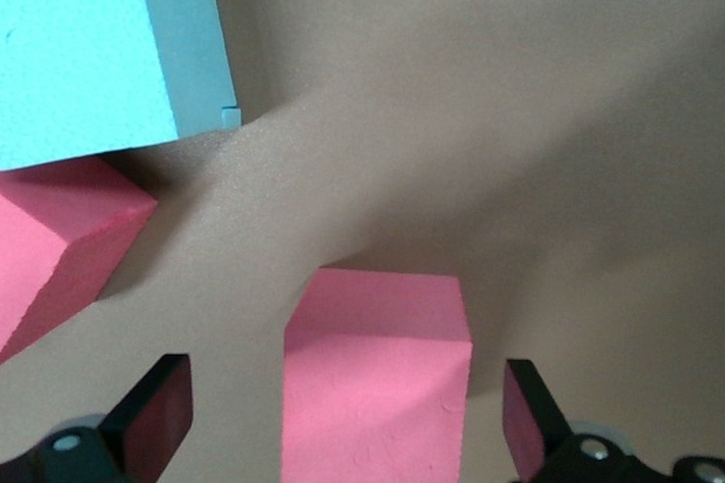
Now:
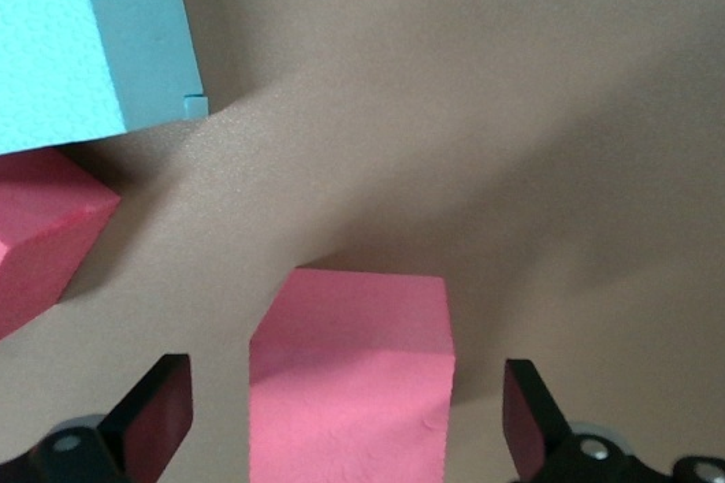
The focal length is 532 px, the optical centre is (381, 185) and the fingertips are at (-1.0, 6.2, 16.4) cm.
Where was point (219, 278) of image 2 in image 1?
[248, 277]
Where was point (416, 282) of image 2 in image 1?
[433, 280]
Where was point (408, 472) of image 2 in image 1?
[428, 452]
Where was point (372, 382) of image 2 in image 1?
[395, 368]
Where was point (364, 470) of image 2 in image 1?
[388, 450]
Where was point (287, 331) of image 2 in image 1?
[314, 326]
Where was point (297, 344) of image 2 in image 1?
[323, 336]
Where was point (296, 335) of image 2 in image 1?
[322, 329]
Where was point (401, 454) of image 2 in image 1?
[422, 436]
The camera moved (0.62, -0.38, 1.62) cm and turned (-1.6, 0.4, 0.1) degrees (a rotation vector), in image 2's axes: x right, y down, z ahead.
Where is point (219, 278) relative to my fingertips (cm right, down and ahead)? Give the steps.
Match in image 1: (248, 277)
Lens distortion: small
Without the rotation = (248, 277) rotated by (1.6, -0.4, -0.1) degrees = (245, 262)
Shift in x = 245 - 219 = 26 px
Pixels from centre = 245 - 381 = -136 px
Depth = (focal length · move right - pixels from centre · move ahead) / shift = (532 · 0.62 - (-136) · 1.62) / 26 = (329.84 - (-220.32)) / 26 = 550.16 / 26 = 21.2 cm
Right of the camera = (x - centre x) · depth / focal length = (219 - 381) · 21.2 / 532 = -6.5 cm
Down from the camera = (y - centre y) · depth / focal length = (278 - 185) · 21.2 / 532 = 3.7 cm
From the fingertips = (right, down, depth) - fingertips = (-6.5, 3.7, 21.2) - (-1.0, 6.2, 16.4) = (-5.5, -2.5, 4.8) cm
Would closing now pinch that exact spot? no
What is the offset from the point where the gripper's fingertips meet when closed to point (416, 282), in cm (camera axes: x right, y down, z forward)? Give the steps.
Match in image 1: (433, 280)
Lens distortion: small
Without the rotation = (433, 280) rotated by (1.6, -0.4, -0.1) degrees = (429, 265)
Shift in y = 265 - 282 = -17 px
Pixels from centre = 265 - 185 = 80 px
Depth = (focal length · move down - pixels from centre · move ahead) / shift = (532 · (-0.38) - 80 · 1.62) / (-17) = (-202.16 - 129.6) / (-17) = -331.76 / (-17) = 19.5 cm
Right of the camera = (x - centre x) · depth / focal length = (416 - 381) · 19.5 / 532 = 1.3 cm
Down from the camera = (y - centre y) · depth / focal length = (282 - 185) · 19.5 / 532 = 3.6 cm
From the fingertips = (right, down, depth) - fingertips = (1.3, 3.6, 19.5) - (-1.0, 6.2, 16.4) = (2.3, -2.6, 3.1) cm
Would closing now pinch that exact spot? no
